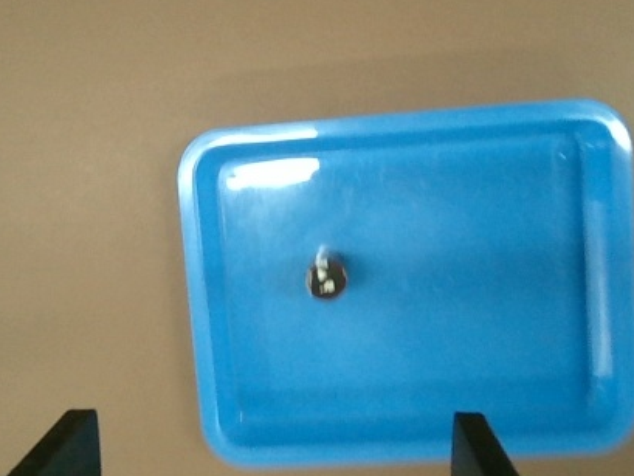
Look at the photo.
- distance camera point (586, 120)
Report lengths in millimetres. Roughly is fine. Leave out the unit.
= 425
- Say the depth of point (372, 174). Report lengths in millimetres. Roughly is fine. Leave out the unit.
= 467
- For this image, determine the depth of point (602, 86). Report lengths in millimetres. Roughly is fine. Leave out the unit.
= 450
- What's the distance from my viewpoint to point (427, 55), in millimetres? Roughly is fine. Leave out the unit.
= 455
